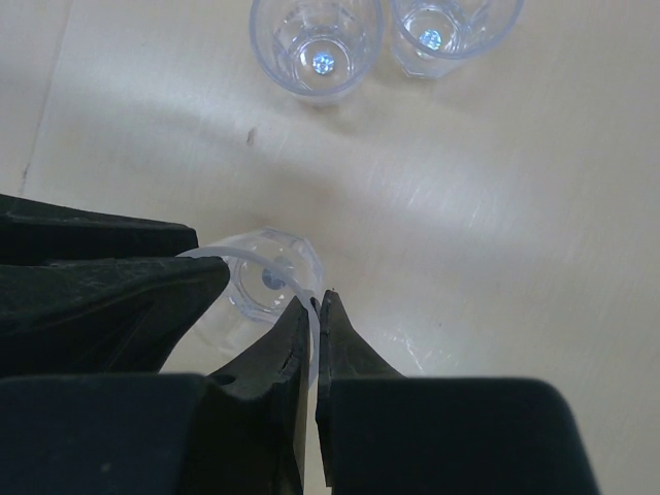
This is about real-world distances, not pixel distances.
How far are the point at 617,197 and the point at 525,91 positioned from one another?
0.093m

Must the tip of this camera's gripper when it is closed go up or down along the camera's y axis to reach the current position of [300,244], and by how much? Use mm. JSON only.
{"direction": "up", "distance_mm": 23}

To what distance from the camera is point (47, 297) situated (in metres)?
0.079

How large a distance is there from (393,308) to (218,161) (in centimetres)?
15.5

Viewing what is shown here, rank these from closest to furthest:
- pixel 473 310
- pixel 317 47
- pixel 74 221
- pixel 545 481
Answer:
pixel 545 481 → pixel 74 221 → pixel 317 47 → pixel 473 310

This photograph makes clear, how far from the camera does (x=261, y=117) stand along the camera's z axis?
0.872 ft

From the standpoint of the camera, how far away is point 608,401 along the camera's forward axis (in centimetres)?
28.6

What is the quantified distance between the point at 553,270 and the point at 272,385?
0.260m

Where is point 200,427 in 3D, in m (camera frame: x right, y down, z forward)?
(-0.011, 0.014, 0.033)

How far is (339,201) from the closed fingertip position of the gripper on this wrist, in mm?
134

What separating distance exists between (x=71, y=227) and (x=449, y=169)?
8.70 inches

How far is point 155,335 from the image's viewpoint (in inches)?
4.66

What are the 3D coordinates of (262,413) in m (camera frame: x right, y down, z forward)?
(-0.008, 0.018, 0.044)

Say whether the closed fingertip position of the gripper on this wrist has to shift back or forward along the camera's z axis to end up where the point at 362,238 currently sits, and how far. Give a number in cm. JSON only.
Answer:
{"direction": "forward", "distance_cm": 12.6}

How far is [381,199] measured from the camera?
27.1 cm

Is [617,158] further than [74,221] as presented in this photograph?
Yes

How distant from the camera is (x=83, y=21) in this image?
260 mm

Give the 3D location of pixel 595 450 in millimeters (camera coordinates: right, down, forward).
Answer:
(191, 144, 291)

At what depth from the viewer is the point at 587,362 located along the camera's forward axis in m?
0.282

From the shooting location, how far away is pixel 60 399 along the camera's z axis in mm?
33

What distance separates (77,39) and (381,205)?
0.739ft

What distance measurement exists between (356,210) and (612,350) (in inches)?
8.00

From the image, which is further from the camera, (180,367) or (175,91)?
(180,367)

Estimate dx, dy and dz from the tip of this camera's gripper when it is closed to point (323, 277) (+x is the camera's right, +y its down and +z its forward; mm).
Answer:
(-1, -1, 129)

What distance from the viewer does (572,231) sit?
27.0 centimetres

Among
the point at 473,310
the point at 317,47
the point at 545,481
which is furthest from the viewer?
the point at 473,310

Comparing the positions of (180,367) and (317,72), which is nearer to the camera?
(317,72)
